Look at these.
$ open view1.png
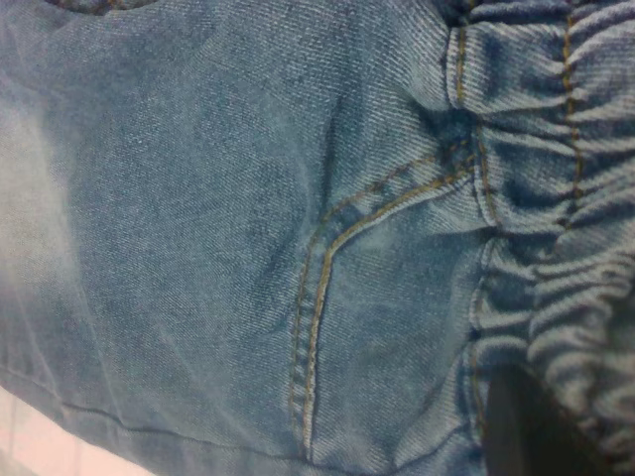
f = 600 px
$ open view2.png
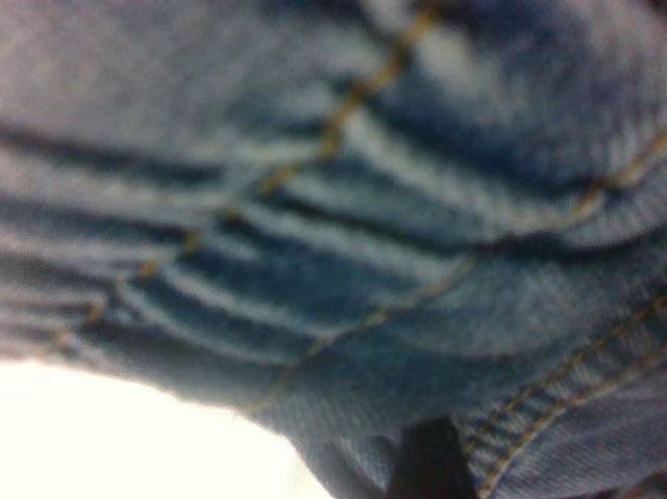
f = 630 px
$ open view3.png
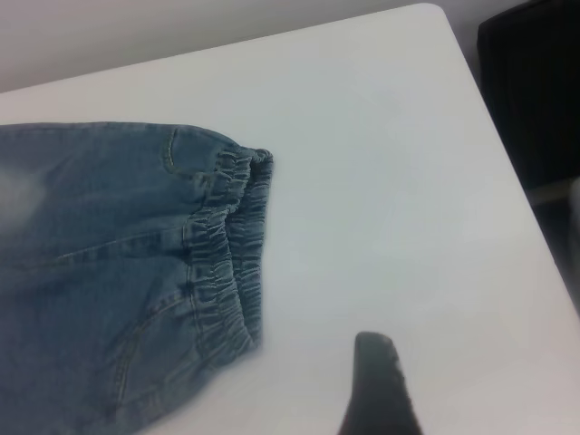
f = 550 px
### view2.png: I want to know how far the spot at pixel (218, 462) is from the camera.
The spot at pixel (218, 462) sits 18.1 centimetres from the camera.

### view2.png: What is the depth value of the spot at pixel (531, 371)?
The camera is separated from the spot at pixel (531, 371) by 14.9 centimetres.

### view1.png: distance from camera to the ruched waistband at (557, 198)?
Judging by eye, the ruched waistband at (557, 198) is 15.9 centimetres from the camera.

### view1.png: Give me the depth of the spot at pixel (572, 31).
The estimated depth of the spot at pixel (572, 31) from the camera is 15.1 centimetres.

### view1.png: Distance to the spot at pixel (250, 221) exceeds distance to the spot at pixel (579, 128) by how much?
Along the optical axis, the spot at pixel (250, 221) lies beyond the spot at pixel (579, 128) by 8.4 centimetres.

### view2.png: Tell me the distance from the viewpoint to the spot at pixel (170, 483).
The distance from the camera to the spot at pixel (170, 483) is 18.6 centimetres.

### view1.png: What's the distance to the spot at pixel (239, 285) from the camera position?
The spot at pixel (239, 285) lies at roughly 24.5 centimetres from the camera.

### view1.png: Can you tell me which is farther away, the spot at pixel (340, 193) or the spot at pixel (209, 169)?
For the spot at pixel (340, 193) versus the spot at pixel (209, 169), the deeper object is the spot at pixel (209, 169).

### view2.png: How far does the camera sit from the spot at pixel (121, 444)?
Judging by eye, the spot at pixel (121, 444) is 17.9 centimetres from the camera.

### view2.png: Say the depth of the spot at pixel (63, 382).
Looking through the camera, the spot at pixel (63, 382) is about 17.3 centimetres away.

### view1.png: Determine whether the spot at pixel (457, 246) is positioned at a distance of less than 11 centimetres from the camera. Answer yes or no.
no

